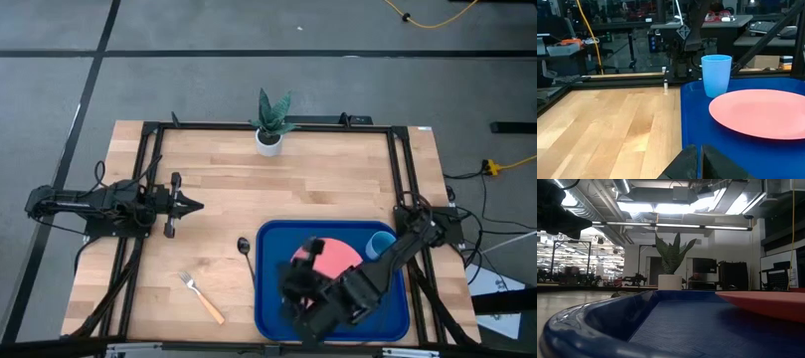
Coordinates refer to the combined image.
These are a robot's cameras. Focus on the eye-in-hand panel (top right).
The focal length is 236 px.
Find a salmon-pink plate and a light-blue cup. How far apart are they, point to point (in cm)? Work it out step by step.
Salmon-pink plate: at (771, 113), depth ≈ 54.2 cm
Light-blue cup: at (715, 74), depth ≈ 62.3 cm
Gap across the image ≈ 15.5 cm
Depth gap = 62.3 - 54.2 = 8.1 cm
Distance = sqrt(gap across the image^2 + depth gap^2) = sqrt(15.5^2 + 8.1^2) = 17.5 cm
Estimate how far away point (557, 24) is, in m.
2.148
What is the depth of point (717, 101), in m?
0.583
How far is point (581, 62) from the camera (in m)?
1.982
